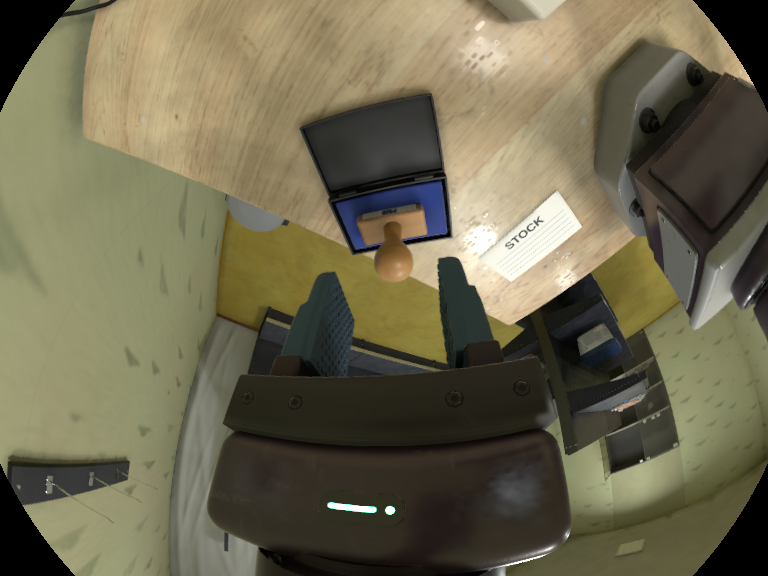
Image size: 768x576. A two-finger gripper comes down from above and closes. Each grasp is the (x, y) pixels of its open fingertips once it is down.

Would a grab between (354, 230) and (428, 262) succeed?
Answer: Yes

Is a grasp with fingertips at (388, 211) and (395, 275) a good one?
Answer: Yes

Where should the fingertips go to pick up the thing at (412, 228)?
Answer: [[369, 266], [430, 250]]

